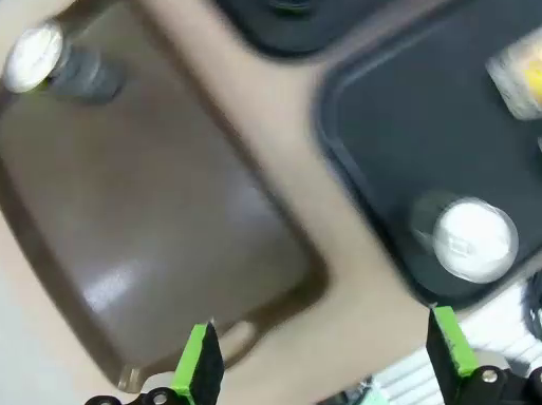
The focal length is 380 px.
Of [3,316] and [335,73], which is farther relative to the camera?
[3,316]

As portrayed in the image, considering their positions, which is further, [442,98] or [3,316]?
[3,316]

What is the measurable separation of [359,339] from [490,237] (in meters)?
0.193

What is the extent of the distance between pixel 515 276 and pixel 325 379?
230 millimetres

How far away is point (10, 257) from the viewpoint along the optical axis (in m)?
0.399

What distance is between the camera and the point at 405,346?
1.183 ft

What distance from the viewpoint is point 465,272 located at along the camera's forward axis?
22.8cm

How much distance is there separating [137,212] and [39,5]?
11.25 inches

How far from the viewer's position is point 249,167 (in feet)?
1.148

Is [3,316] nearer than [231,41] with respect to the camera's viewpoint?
No

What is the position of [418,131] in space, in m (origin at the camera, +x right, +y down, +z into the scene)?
(0.135, -0.067, 0.330)

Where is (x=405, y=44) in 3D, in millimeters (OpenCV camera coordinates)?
(122, -149, 320)

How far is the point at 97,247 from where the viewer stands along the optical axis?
379 mm

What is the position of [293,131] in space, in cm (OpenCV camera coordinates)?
(2.0, -6.6, 34.5)

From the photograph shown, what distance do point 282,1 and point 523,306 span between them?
538 millimetres

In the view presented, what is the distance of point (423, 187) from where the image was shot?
0.337 metres

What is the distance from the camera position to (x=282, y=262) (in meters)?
0.360

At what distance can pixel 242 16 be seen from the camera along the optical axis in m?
0.333

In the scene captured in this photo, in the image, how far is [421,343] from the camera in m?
0.358

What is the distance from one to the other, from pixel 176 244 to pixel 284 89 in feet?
0.594

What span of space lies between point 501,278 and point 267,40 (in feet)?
1.089
